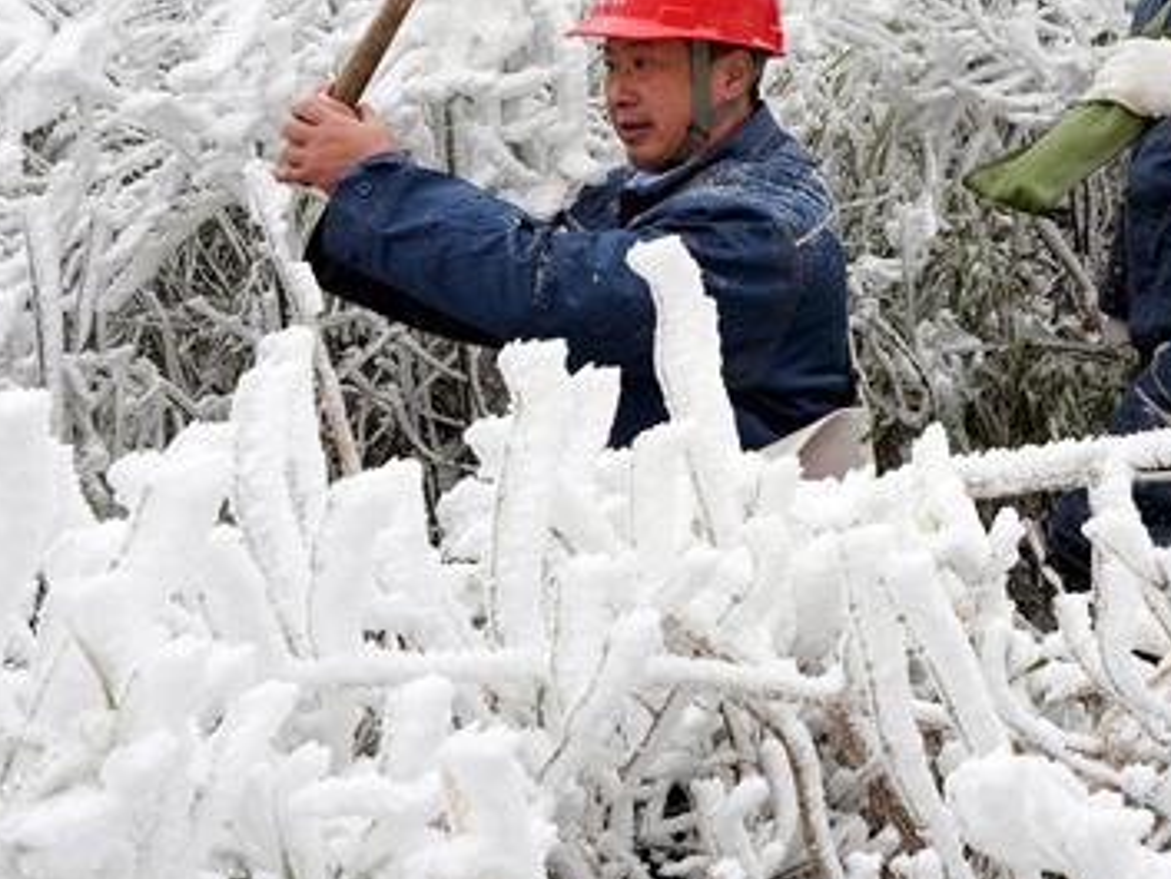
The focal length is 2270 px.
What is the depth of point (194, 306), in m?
3.558
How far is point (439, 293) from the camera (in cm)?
294.2
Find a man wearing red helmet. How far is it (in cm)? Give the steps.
Position in the image: (668, 187)
Opposite edges: (316, 227), (821, 194)
Apparent size = sqrt((821 - 316)**2 + (227 - 194)**2) = 506 px
Physical size ~ 67.3 cm
Depth = focal length * physical size / apparent size = 2270 * 67.3 / 506 = 301.9 cm
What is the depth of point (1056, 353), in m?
4.237
